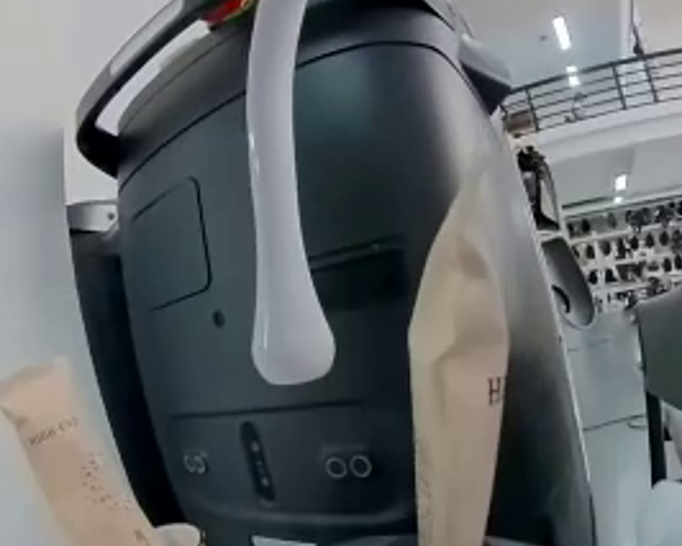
Operator: For point [229, 260] and point [529, 62], which is farther from the camera?
Robot: point [529, 62]
Operator: Point [183, 511] is how far from the camera, in cm?
Robot: 47.9
Operator: I want to know how far point [347, 513] is from the camera. [cm]
Robot: 32.8
Operator: camera to point [634, 229] longer than camera to point [542, 424]?
Robot: yes
Operator: distance from camera to point [419, 152], in cm?
Robot: 32.5
Operator: I'm wondering how far point [347, 513] is from point [229, 260]. [cm]
Robot: 27.1
